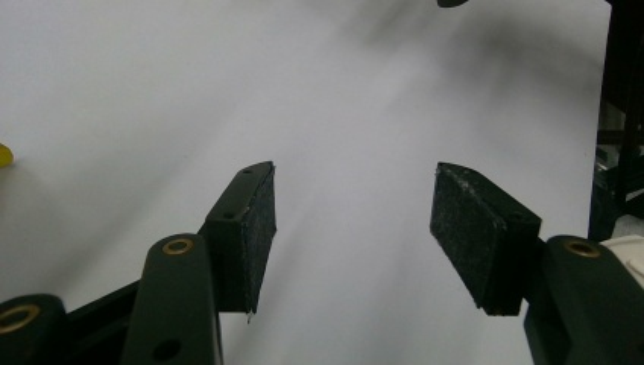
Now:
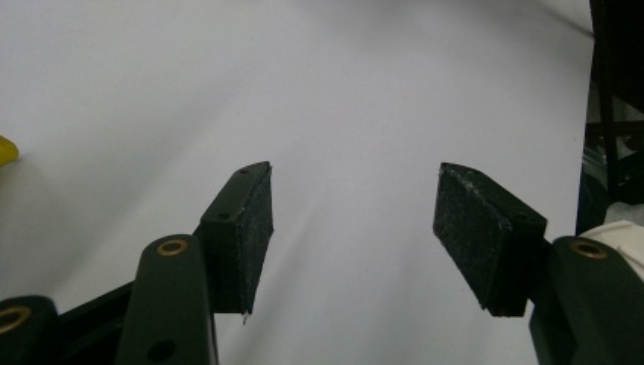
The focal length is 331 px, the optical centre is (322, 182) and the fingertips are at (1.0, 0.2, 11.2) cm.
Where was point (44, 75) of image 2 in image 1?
[42, 74]
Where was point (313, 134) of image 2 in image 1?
[318, 138]
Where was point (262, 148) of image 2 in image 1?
[267, 152]
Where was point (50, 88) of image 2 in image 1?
[49, 89]
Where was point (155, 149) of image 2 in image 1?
[158, 155]
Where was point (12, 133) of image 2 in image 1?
[7, 136]
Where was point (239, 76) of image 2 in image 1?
[244, 78]
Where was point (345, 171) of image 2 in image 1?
[349, 176]
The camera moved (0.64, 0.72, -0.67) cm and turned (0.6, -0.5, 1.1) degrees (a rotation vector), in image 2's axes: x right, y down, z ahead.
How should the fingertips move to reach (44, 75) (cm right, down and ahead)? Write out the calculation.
In image 1: (42, 74)
Lens distortion: small
Without the rotation = (42, 74) rotated by (-0.6, 0.5, -1.1) degrees = (46, 84)
Shift in y = 84 − 75 = 9 px, too small to triangulate
Depth ≈ 17.5 cm
Right of the camera = (x − centre x) × depth ÷ focal length = (44 − 322) × 17.5 ÷ 331 = -14.7 cm
Down from the camera = (y − centre y) × depth ÷ focal length = (75 − 182) × 17.5 ÷ 331 = -5.7 cm
Offset = (right, down, depth) − fingertips = (-14.7, -5.7, 17.5) − (1.0, 0.2, 11.2) = (-15.7, -5.9, 6.3) cm
Is that point where the fingertips would close? no
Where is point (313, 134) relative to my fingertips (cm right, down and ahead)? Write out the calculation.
In image 1: (318, 138)
Lens distortion: small
Without the rotation = (318, 138) rotated by (-0.6, 0.5, -1.1) degrees = (320, 142)
Shift in y = 142 − 134 = 8 px, too small to triangulate
Depth ≈ 20.0 cm
Right of the camera = (x − centre x) × depth ÷ focal length = (313 − 322) × 20.0 ÷ 331 = -0.5 cm
Down from the camera = (y − centre y) × depth ÷ focal length = (134 − 182) × 20.0 ÷ 331 = -2.9 cm
Offset = (right, down, depth) − fingertips = (-0.5, -2.9, 20.0) − (1.0, 0.2, 11.2) = (-1.5, -3.1, 8.8) cm
Is that point where the fingertips would close? no
